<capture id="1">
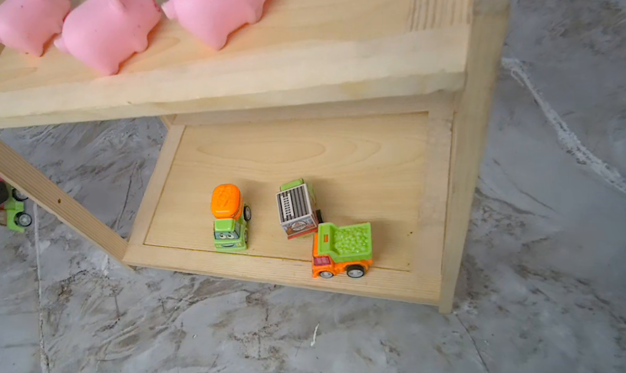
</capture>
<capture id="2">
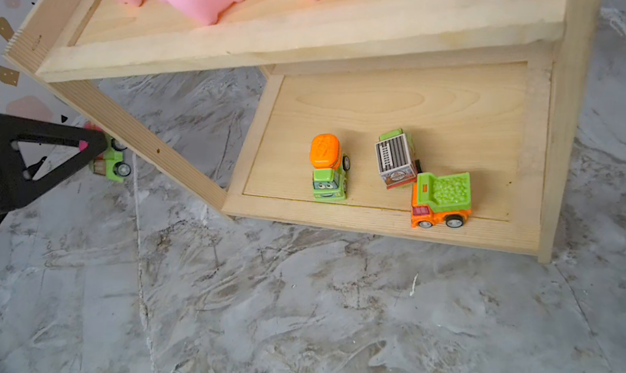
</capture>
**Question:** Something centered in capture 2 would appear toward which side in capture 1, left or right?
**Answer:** Left.

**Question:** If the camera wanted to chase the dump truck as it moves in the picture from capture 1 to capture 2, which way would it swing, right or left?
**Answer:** Right.

